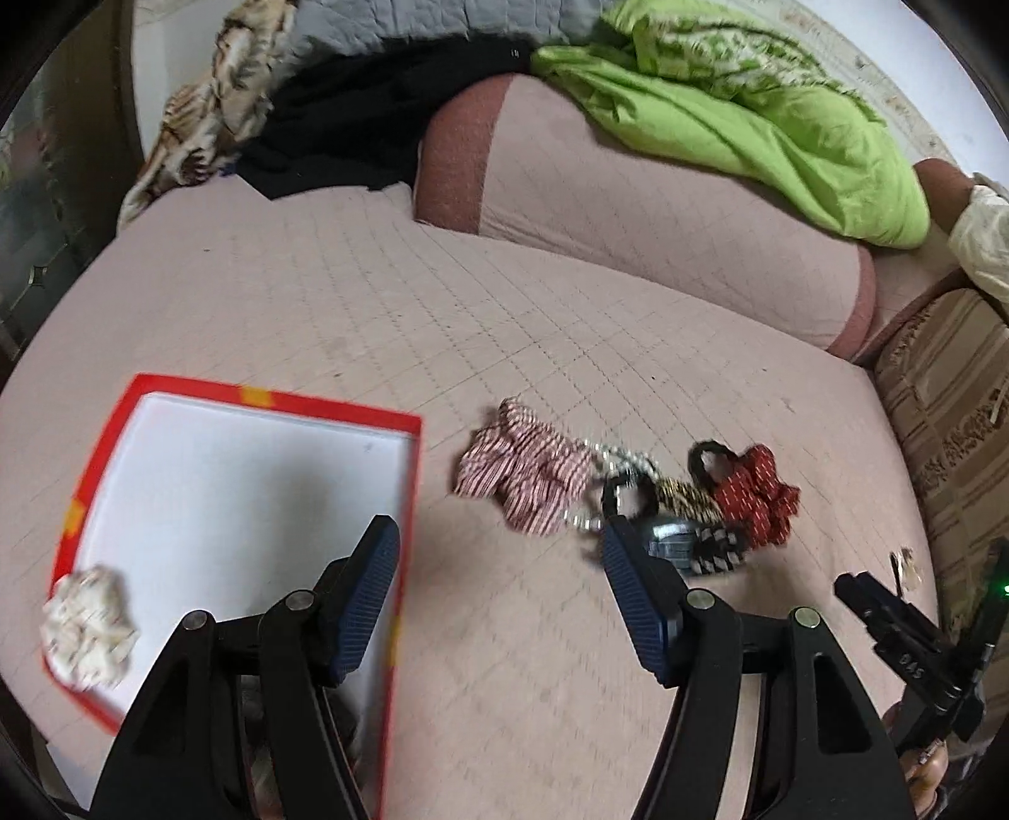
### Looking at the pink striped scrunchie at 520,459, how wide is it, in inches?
3 in

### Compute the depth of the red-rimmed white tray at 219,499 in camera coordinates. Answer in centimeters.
21 cm

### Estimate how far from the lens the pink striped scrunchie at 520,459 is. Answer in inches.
10 in

